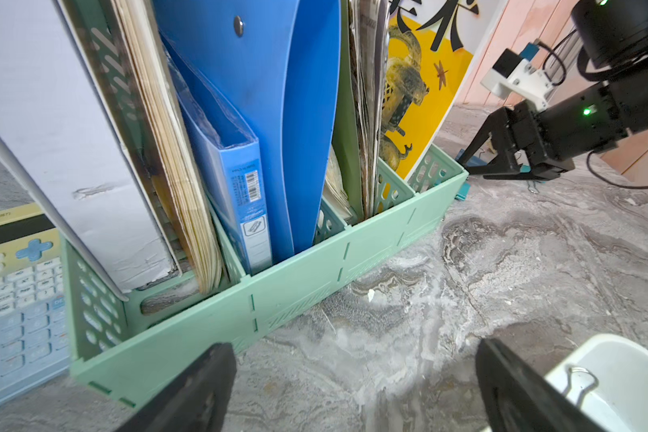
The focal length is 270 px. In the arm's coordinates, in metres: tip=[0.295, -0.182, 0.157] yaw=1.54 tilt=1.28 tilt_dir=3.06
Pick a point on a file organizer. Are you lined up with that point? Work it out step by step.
File organizer: at (248, 18)
Where the gripper would land if lowered vertically: (317, 425)
Error right in the image ≈ -0.060 m
Error up in the image ≈ 0.101 m
Image right, in the arm's axes = (cos(yaw), sin(yaw)) = (cos(1.54), sin(1.54)) = (0.031, 1.000)
Image up, in the arm's axes = (-sin(yaw), cos(yaw)) = (-1.000, 0.031)
Move = error right * image right + error up * image up = -0.060 * (0.031, 1.000) + 0.101 * (-1.000, 0.031) = (-0.103, -0.057) m
Goal = tip + move = (0.295, -0.182) + (-0.103, -0.057) = (0.192, -0.239) m
Length of the move = sqrt((-0.103)^2 + (-0.057)^2) = 0.118 m
Lined up (within 0.02 m)? 0.118 >= 0.02, so no
